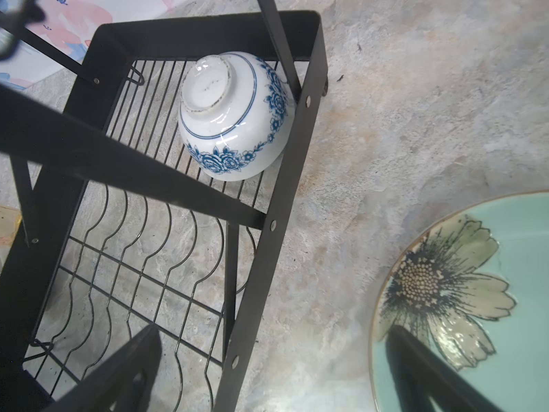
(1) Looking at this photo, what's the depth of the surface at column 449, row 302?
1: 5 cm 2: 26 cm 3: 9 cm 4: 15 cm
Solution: 4
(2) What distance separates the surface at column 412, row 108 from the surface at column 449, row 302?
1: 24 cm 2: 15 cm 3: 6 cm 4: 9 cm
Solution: 2
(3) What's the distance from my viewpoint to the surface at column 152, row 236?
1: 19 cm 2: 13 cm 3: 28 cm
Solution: 3
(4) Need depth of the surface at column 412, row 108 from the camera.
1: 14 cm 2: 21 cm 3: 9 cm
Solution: 2
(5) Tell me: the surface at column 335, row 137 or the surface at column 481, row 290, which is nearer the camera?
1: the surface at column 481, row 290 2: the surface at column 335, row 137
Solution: 1
